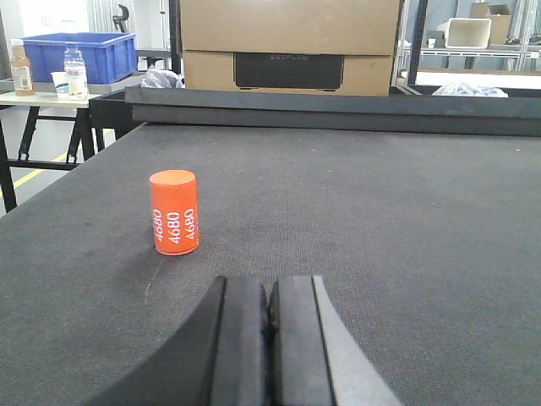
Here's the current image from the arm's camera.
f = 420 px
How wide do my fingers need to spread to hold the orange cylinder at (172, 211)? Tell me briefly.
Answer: roughly 4.6 centimetres
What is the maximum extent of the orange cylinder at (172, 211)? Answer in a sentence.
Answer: It's about 9.0 centimetres long.
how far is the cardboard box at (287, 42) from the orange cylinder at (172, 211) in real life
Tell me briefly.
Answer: About 61.2 centimetres.
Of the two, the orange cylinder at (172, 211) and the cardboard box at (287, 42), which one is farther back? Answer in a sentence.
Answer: The cardboard box is further.
